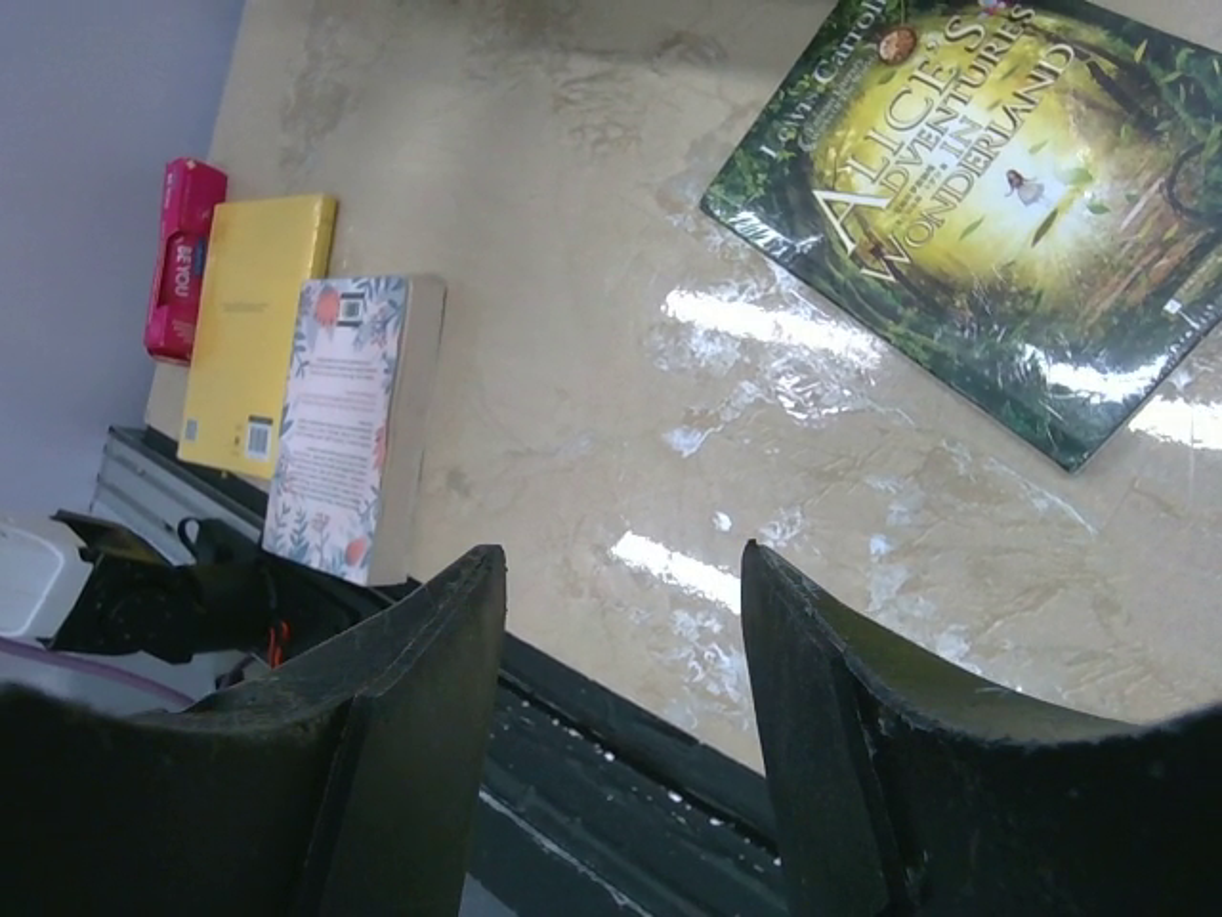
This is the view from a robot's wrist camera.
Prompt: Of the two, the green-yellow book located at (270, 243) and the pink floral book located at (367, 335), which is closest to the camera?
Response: pink floral book

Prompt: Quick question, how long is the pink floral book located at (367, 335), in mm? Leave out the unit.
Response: 196

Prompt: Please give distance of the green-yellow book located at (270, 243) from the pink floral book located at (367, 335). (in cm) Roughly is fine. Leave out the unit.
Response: 16

